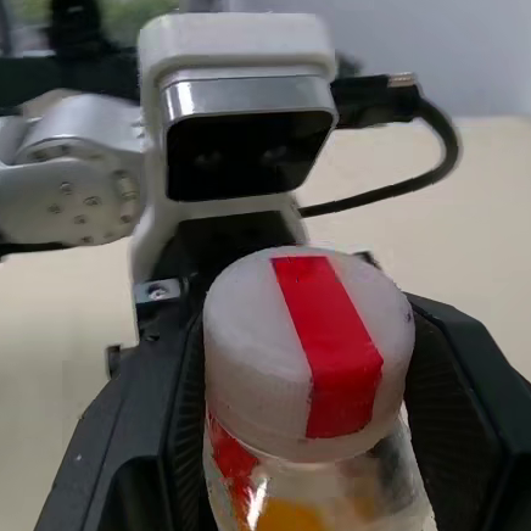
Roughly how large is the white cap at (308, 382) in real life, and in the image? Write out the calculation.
True size ~ 4.1 cm
Endpoints: (308, 247), (308, 460)
Size in pixels = 460 - 247 = 213 px
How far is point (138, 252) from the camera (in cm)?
15.9
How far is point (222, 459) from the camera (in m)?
0.093
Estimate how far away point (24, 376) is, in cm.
29.9
